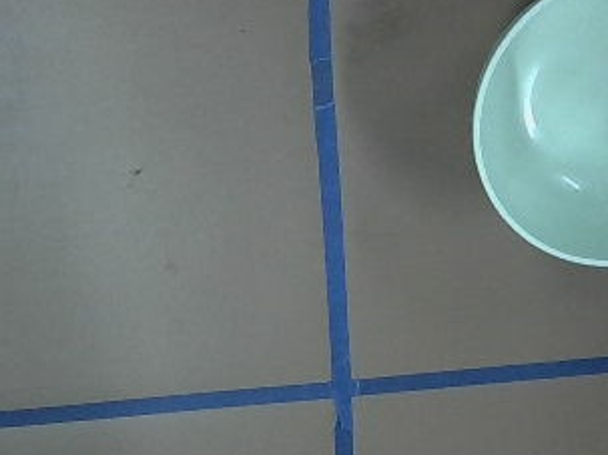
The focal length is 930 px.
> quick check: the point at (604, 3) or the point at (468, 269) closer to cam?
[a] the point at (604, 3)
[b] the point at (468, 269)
a
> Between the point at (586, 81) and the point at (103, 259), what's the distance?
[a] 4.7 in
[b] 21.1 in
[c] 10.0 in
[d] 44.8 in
c
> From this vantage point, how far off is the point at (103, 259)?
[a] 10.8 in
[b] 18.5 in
b
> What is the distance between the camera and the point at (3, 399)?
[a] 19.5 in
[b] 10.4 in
a
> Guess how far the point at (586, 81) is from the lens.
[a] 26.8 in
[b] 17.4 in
b
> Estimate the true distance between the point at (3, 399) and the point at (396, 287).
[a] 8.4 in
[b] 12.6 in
a
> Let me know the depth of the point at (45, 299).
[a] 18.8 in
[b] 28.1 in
a
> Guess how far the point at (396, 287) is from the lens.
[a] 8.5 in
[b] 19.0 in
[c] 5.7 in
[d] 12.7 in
b
